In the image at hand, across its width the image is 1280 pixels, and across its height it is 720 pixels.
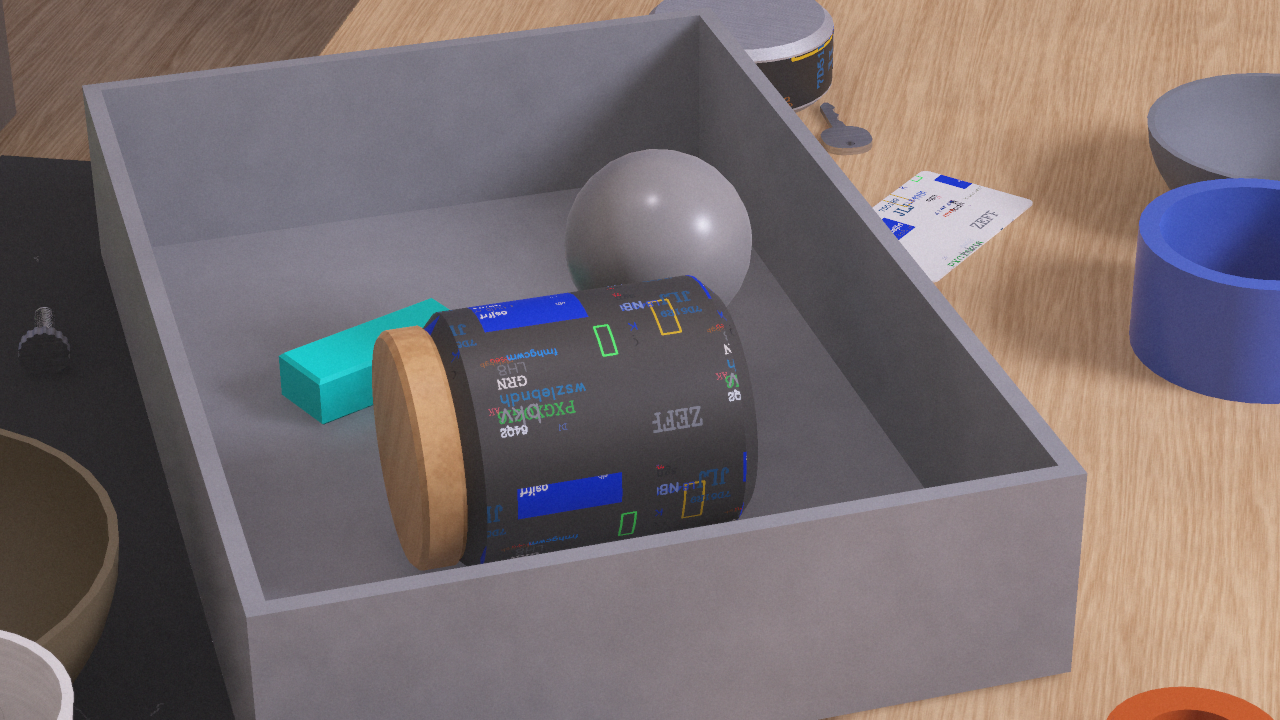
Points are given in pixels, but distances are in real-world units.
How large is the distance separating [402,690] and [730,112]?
0.392m

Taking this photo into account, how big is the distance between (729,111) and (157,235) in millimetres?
238

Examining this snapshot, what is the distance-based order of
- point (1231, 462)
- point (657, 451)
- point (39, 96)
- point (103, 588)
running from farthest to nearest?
point (39, 96) > point (1231, 462) > point (657, 451) > point (103, 588)

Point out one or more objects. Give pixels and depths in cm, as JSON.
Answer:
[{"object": "jar", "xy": [564, 422], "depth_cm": 91.8}, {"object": "card", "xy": [946, 219], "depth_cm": 119.5}]

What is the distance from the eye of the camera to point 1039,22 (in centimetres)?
137.3

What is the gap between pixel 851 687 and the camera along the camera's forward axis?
895 millimetres

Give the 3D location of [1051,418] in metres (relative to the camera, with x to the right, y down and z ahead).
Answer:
(0.152, 0.022, 1.058)

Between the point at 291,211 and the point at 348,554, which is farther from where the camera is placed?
the point at 291,211

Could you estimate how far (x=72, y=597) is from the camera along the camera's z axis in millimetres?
912

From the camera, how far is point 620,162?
1011mm

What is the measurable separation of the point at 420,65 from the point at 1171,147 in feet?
1.003

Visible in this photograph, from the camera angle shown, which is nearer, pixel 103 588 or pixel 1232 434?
pixel 103 588

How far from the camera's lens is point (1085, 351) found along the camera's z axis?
3.610 feet

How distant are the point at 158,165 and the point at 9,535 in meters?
0.255

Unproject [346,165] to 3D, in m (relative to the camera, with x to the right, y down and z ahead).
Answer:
(-0.120, -0.080, 1.176)

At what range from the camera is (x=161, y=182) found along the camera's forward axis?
1.156 m

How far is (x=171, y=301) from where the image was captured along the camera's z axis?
1.129 metres

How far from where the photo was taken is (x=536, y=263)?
115.4cm
